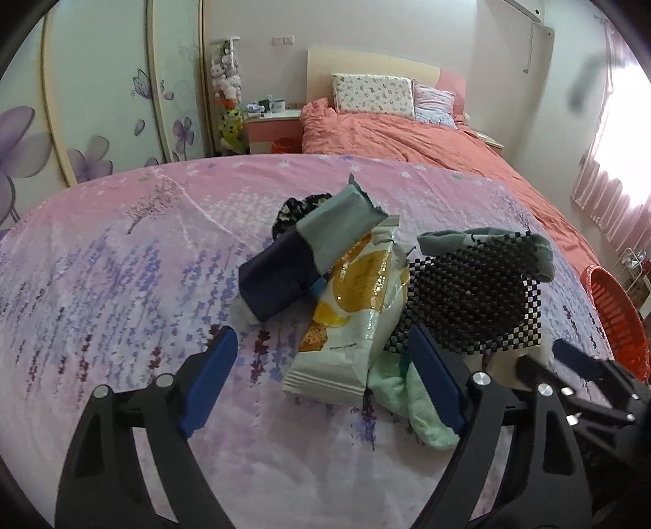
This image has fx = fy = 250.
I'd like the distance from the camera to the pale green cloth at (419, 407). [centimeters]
12.2 cm

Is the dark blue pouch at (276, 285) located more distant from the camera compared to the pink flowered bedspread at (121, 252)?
No

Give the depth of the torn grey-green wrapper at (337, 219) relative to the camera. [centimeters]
15.9 cm

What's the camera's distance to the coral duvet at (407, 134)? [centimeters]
138.9 cm

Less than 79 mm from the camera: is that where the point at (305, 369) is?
No

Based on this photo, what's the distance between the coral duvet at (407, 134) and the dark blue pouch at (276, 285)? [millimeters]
1597 mm

